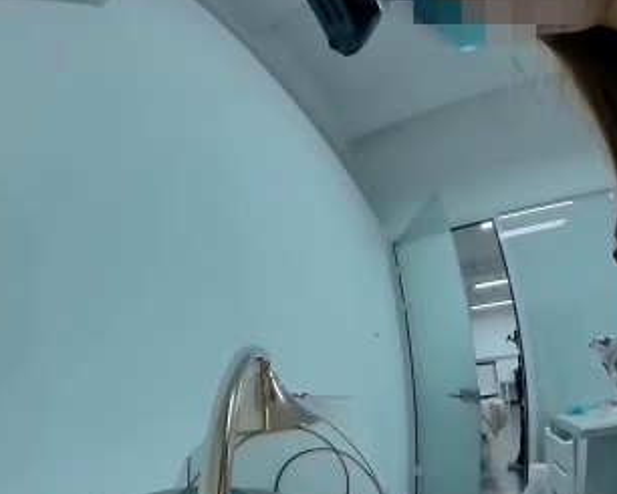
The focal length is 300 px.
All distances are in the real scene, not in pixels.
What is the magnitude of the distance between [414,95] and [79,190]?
2.84 meters

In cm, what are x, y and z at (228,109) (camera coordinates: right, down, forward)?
(-22.1, -42.7, 91.7)

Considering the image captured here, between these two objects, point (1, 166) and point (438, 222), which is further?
point (438, 222)

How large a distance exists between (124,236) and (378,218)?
2601 millimetres

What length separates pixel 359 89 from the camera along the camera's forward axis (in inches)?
101.76

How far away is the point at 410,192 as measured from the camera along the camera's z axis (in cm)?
280.9

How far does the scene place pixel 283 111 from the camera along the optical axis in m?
1.36

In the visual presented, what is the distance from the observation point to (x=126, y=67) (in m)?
0.57

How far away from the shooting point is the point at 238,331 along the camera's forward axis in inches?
25.00

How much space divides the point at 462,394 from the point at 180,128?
200.9cm

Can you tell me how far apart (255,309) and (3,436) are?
1.901 feet

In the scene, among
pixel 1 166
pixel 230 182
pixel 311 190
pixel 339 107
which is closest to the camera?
pixel 1 166

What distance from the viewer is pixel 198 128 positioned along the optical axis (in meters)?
0.74

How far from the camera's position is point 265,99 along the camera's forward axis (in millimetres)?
1220

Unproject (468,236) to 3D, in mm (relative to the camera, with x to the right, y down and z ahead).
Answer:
(1368, -128, 2675)

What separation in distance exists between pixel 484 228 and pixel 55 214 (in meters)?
2.94

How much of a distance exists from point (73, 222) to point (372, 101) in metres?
2.76

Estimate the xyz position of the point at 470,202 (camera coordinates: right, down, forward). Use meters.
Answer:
(1.333, -0.399, 2.588)

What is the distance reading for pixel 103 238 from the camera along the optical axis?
0.41m

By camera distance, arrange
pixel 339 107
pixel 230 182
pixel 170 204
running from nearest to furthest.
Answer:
pixel 170 204 → pixel 230 182 → pixel 339 107

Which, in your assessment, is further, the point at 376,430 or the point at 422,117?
the point at 422,117

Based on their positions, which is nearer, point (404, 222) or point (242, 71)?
point (242, 71)

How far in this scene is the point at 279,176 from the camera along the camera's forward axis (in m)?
1.08
